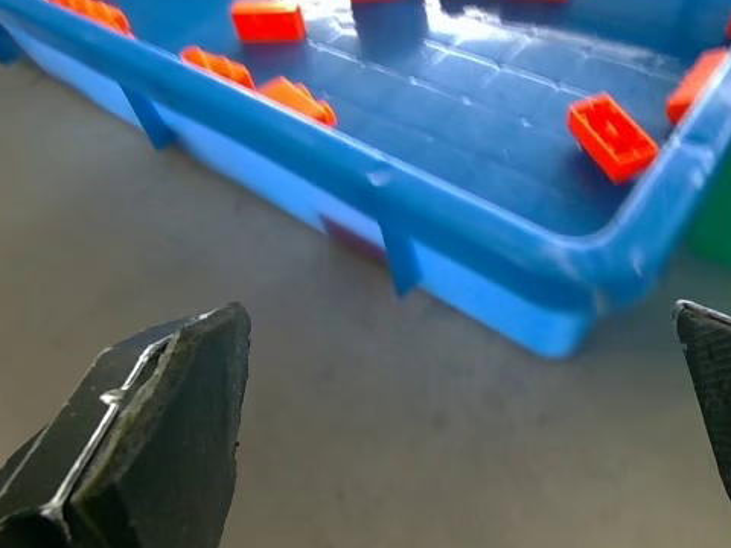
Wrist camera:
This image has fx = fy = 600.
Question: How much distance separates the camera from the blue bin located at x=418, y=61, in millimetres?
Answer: Approximately 273 millimetres

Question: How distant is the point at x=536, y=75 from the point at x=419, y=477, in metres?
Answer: Approximately 0.181 metres

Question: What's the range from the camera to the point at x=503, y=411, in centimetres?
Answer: Approximately 17.1 centimetres

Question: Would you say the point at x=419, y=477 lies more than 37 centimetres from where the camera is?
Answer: No

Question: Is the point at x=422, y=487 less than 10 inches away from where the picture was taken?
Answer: Yes

